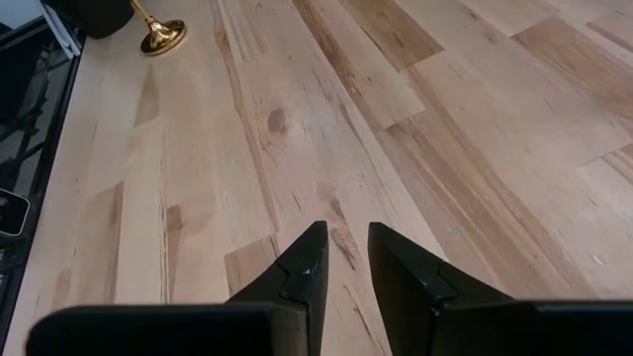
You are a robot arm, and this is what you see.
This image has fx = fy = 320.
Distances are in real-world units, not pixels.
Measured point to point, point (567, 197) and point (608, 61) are 11.4 centimeters apart.
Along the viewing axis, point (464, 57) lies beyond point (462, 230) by 7.1 centimeters.
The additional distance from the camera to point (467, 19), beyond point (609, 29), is 4.9 centimeters.
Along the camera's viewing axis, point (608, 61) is 21.7 centimeters out.
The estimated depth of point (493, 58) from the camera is 24.8 centimeters.
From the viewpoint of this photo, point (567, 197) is 17.9 centimeters away.
